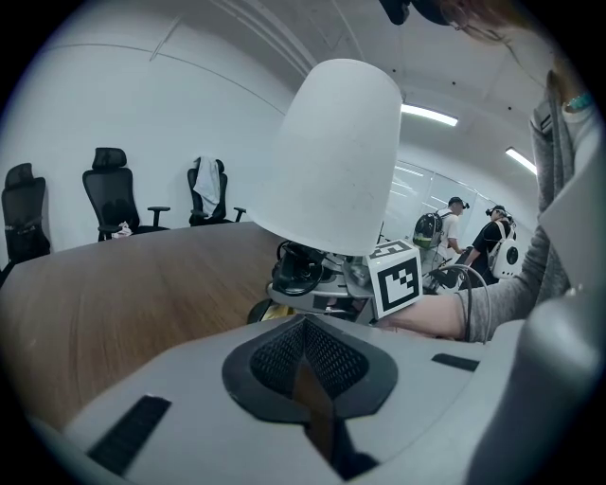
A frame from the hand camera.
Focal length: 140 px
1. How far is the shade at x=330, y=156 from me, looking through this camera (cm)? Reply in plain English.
Roughly 9.7 cm.
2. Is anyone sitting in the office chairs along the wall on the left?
No, those chairs are all empty.
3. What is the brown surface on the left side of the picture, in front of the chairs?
A wooden table
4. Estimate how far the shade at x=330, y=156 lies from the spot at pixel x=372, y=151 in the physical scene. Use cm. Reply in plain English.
roughly 3.7 cm
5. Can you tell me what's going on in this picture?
A fisheye view from a gripper shows a white lampshade-like object above a wooden table, with a person's arm close by, black office chairs along the wall and people wearing backpacks in the background.
